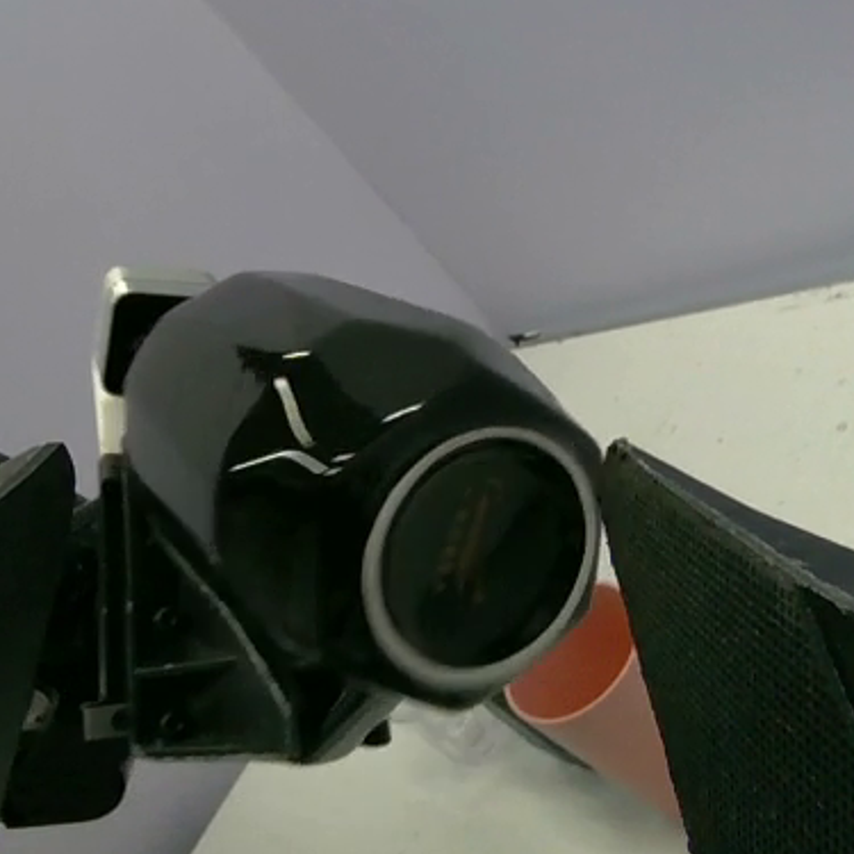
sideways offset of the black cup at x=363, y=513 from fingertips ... Right by 0.2 in
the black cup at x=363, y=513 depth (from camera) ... 5.4 in
